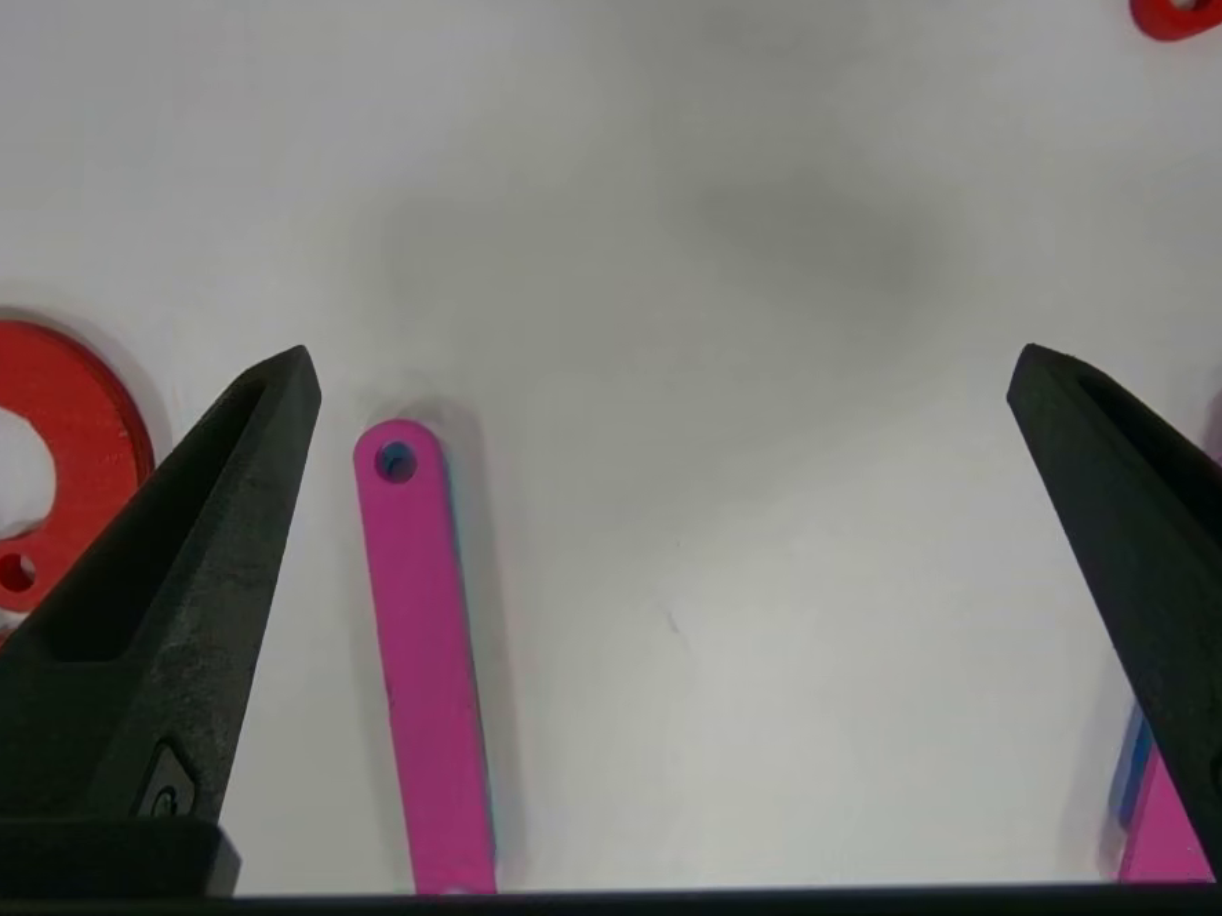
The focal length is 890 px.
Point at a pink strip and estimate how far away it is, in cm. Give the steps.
Location: (402, 469)
Edges: (383, 664), (470, 652)
Size in the image = sqrt((470 - 383)^2 + (664 - 652)^2) = 88 px
True size ≈ 2.1 cm
Depth = focal length * true size / size in the image = 890 * 2.1 / 88 = 21.2 cm
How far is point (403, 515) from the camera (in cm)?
20.1
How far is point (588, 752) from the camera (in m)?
0.221
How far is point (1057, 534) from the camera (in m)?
0.207
